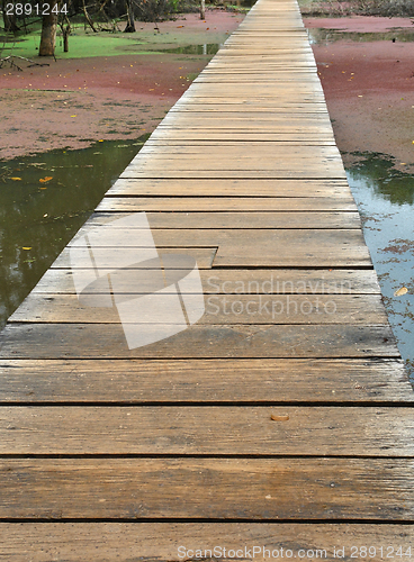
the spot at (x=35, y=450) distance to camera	2.9 meters
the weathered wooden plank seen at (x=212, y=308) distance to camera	3.6 meters
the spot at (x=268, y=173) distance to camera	5.1 meters
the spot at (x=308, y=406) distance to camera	3.0 meters
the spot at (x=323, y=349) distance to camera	3.3 meters
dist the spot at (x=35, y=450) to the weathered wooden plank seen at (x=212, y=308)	1.0 meters
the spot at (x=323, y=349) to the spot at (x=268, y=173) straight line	2.0 meters
